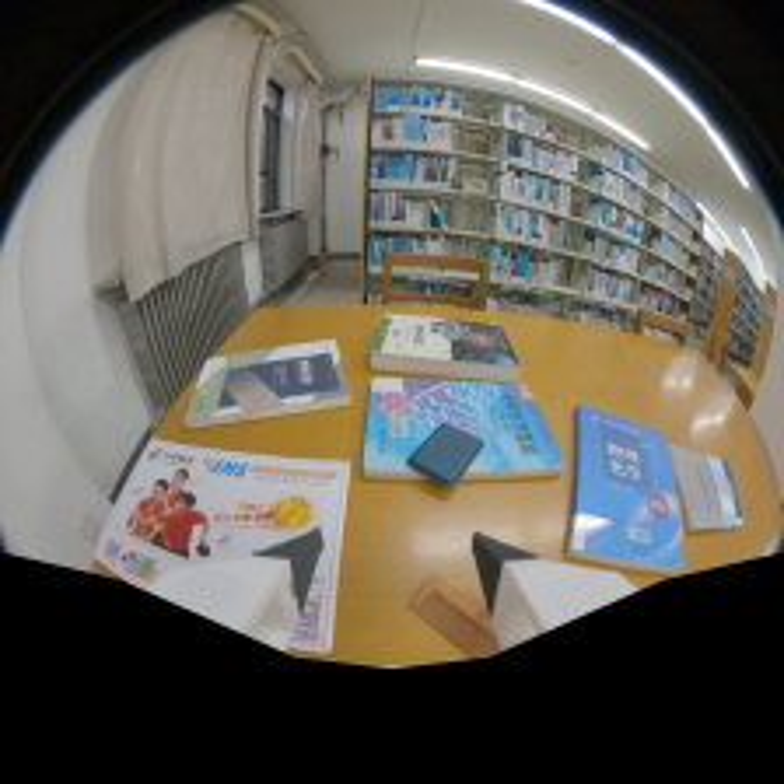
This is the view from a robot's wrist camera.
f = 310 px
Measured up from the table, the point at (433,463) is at 0.8 in.
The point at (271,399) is 0.6 in above the table.
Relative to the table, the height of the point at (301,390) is 0.7 in.
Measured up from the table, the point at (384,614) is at 0.0 in.
